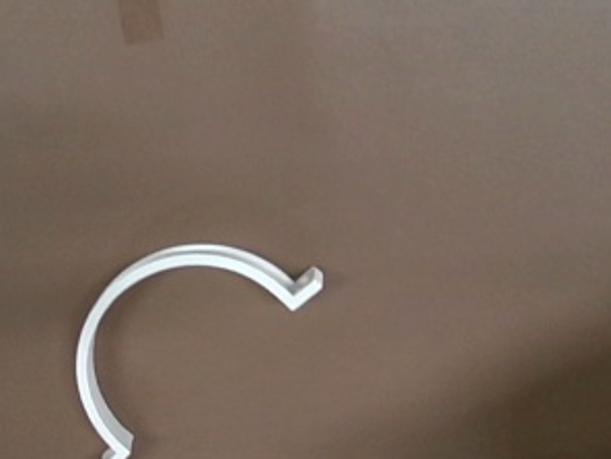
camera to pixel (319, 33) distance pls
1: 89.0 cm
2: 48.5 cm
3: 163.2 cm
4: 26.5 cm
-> 2
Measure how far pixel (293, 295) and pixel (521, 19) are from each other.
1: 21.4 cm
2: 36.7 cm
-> 1
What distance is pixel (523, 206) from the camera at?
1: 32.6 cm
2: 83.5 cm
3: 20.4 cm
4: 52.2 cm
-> 4
